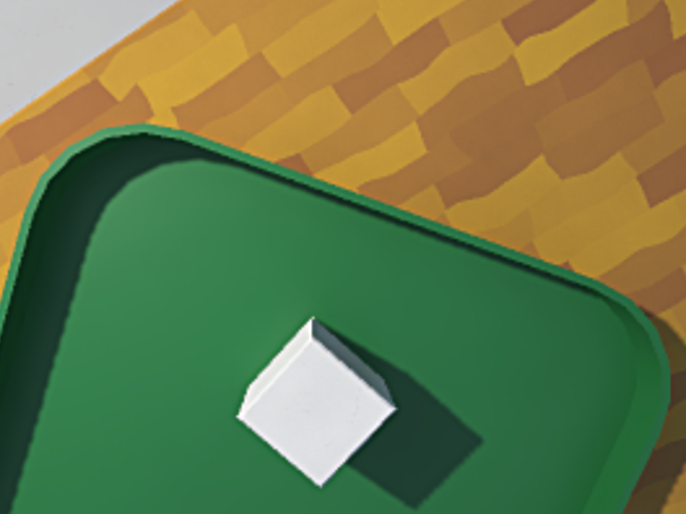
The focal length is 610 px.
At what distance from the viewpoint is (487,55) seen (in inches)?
11.09

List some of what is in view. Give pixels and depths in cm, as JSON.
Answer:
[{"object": "cube", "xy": [315, 403], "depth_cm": 24.0}]

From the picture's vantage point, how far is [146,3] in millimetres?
905

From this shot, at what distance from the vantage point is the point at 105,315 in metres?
0.277

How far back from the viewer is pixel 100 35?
0.904 metres

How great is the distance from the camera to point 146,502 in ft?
0.934

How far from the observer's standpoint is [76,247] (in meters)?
0.274

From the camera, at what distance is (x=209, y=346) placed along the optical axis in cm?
28.1

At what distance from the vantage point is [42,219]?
0.863 ft
